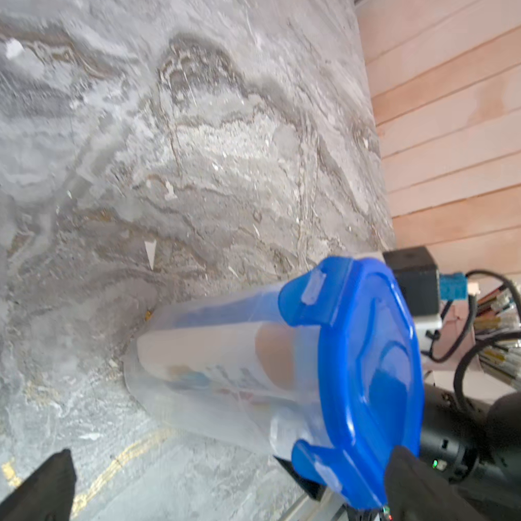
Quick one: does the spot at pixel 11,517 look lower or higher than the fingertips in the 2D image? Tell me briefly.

In the 2D image, the spot at pixel 11,517 appears lower than the fingertips.

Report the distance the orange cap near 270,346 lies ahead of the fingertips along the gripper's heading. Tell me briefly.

0.050 m along the approach axis.

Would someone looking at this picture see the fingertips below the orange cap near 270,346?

Yes.

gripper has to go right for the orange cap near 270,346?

Yes

